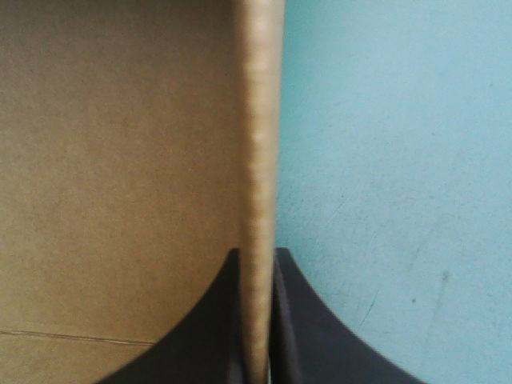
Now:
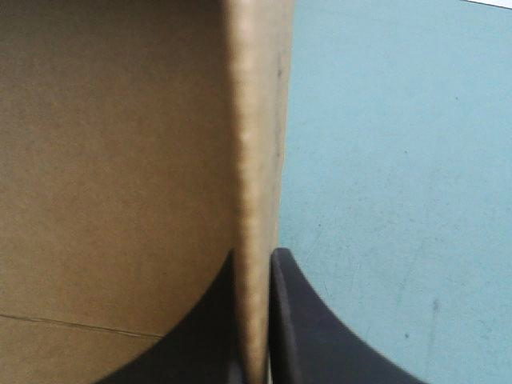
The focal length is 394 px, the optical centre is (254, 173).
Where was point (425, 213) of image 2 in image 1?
[445, 191]
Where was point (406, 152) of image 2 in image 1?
[433, 134]
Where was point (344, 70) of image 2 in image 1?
[381, 55]
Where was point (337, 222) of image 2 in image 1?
[359, 195]
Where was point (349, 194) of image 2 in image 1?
[373, 170]
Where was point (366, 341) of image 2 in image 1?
[374, 300]
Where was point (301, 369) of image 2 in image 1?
on the gripper
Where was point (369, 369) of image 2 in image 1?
on the gripper
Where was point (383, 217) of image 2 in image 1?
[404, 192]
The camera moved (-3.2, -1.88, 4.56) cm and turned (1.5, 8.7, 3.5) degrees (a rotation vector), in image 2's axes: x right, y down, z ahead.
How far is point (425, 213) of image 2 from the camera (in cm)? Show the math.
In image 1: (445, 191)
Lens distortion: small
Without the rotation = (445, 191) rotated by (-1.5, -8.7, -3.5) degrees = (377, 191)
Parallax in x = 377 - 425 = -48 px
Pixels from centre = 377 - 254 = 123 px
Depth = (focal length * move right - pixels from centre * move ahead) / parallax = (394 * (-3.2) - 123 * 4.56) / (-48) = (-1260.8 - 560.88) / (-48) = -1821.68 / (-48) = 38.0 cm
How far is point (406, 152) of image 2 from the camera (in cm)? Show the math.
In image 1: (433, 134)
Lens distortion: small
Without the rotation = (433, 134) rotated by (-1.5, -8.7, -3.5) degrees = (362, 138)
Parallax in x = 362 - 406 = -44 px
Pixels from centre = 362 - 254 = 108 px
Depth = (focal length * move right - pixels from centre * move ahead) / parallax = (394 * (-3.2) - 108 * 4.56) / (-44) = (-1260.8 - 492.48) / (-44) = -1753.28 / (-44) = 39.8 cm
